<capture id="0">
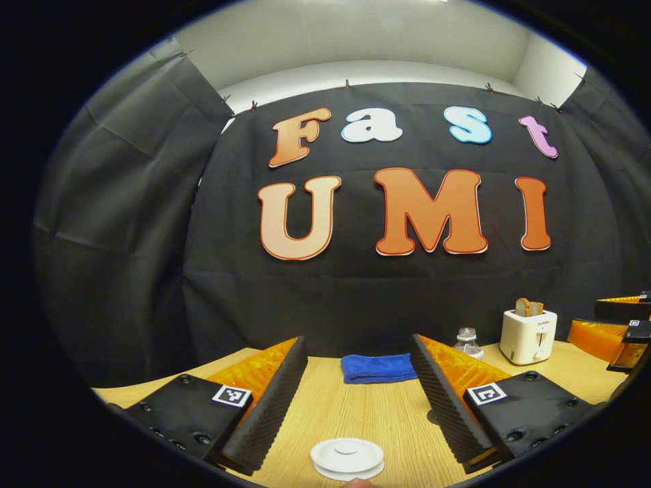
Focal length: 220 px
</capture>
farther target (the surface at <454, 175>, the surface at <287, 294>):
The surface at <287, 294>.
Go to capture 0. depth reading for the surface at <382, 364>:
50.9 centimeters.
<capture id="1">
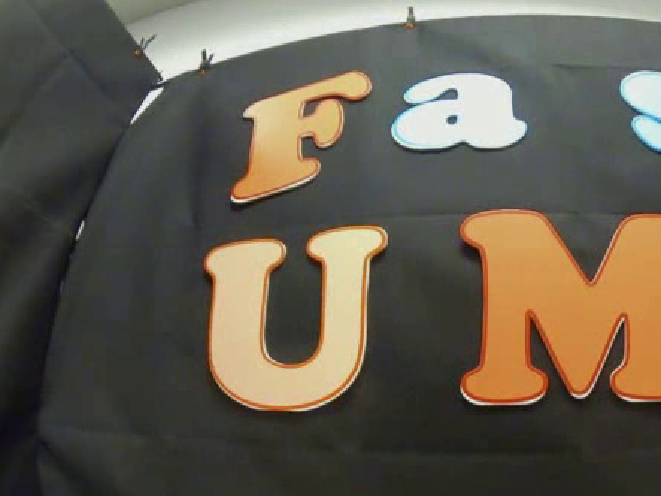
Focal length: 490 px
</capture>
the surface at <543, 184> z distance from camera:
69.1 centimeters.
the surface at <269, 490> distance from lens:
63.8 centimeters.
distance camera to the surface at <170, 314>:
84.5 centimeters.
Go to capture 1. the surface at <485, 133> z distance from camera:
78.0 centimeters.
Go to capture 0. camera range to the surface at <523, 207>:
48.3 centimeters.
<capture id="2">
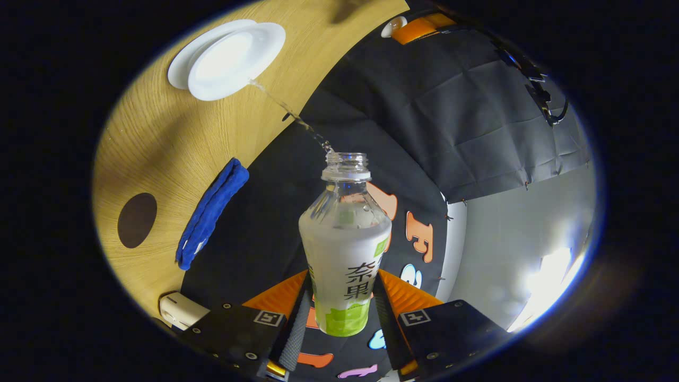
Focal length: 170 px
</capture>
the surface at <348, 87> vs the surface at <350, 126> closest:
The surface at <348, 87>.
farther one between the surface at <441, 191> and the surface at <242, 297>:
The surface at <441, 191>.
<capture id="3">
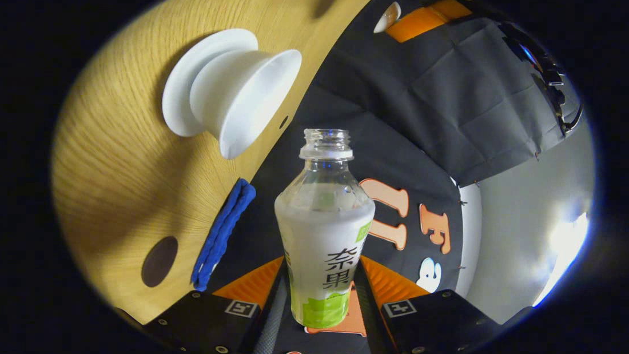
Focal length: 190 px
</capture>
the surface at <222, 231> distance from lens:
30.1 centimeters.
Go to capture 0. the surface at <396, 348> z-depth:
58.8 centimeters.
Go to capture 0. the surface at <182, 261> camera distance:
74.2 centimeters.
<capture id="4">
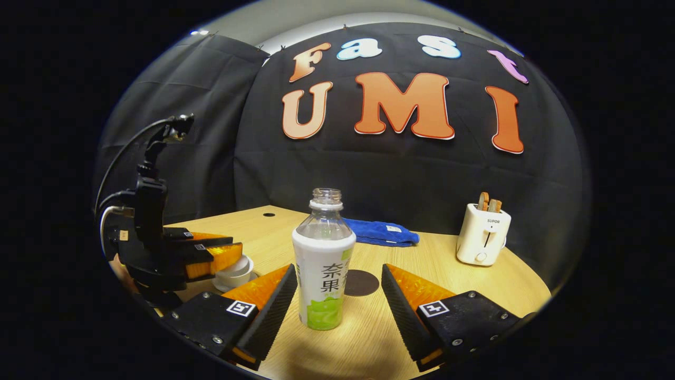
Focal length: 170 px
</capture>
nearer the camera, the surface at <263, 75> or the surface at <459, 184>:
The surface at <459, 184>.
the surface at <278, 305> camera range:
8.5 centimeters.
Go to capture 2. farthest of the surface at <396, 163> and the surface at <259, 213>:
The surface at <396, 163>.
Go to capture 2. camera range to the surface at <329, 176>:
9.0 centimeters.
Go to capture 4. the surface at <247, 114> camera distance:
86.0 centimeters.
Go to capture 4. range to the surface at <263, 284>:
10.1 centimeters.
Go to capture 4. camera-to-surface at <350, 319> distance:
17.3 centimeters.
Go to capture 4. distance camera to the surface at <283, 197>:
75.5 centimeters.
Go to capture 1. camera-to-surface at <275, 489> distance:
63.6 centimeters.
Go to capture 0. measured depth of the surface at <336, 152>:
75.1 centimeters.
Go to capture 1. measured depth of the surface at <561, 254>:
61.7 centimeters.
